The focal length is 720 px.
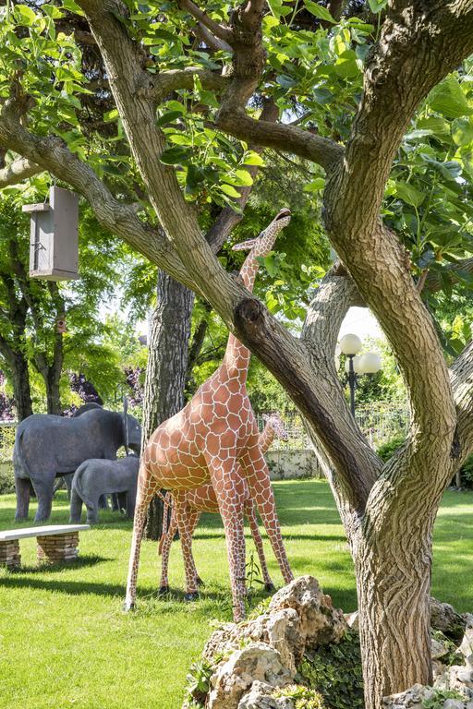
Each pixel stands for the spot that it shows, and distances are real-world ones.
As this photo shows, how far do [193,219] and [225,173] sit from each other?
27cm

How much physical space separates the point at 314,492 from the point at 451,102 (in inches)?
570

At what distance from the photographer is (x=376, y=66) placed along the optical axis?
6.31ft

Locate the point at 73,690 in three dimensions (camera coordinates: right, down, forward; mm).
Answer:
(-901, 1856, 3951)

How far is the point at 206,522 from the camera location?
11.2 m

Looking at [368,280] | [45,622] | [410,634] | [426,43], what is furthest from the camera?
[45,622]

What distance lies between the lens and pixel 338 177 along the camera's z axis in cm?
221

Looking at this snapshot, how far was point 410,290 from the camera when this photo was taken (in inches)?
96.0

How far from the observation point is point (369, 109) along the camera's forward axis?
6.58ft

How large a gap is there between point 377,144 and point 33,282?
16171 mm

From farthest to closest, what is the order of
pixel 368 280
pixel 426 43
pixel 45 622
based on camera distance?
pixel 45 622, pixel 368 280, pixel 426 43

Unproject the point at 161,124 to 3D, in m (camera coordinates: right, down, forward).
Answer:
(-0.28, -0.85, 2.65)

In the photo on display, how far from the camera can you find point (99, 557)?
26.1 ft

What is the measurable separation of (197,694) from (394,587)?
110 centimetres

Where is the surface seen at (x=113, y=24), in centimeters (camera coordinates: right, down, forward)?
(-51, -138, 298)

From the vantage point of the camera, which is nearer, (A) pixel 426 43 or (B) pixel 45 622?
(A) pixel 426 43

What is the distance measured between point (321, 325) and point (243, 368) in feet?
5.39

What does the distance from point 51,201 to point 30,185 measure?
1103 millimetres

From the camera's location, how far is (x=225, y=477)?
16.6ft

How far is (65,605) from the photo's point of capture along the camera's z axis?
228 inches

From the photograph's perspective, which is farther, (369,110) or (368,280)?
(368,280)

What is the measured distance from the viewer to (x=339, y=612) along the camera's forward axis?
3.69 m

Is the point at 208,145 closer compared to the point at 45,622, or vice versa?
the point at 208,145
